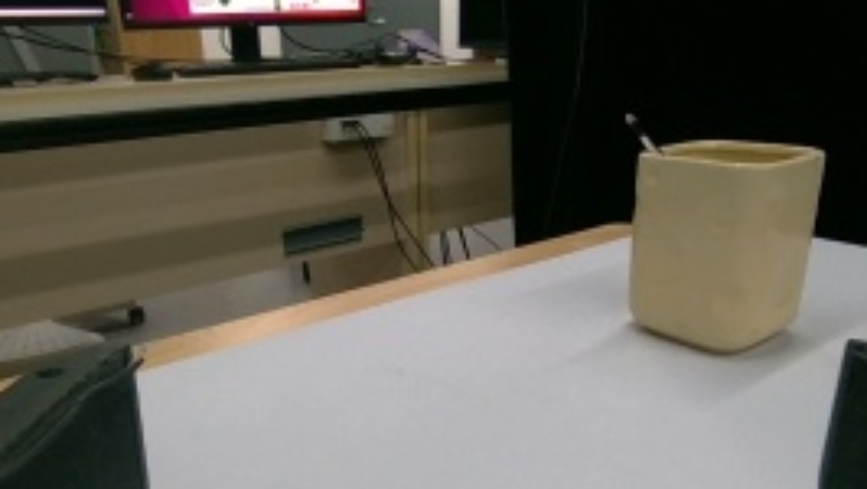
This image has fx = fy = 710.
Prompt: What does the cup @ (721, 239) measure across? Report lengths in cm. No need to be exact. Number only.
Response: 10

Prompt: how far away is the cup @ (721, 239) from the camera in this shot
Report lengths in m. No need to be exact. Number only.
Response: 0.38

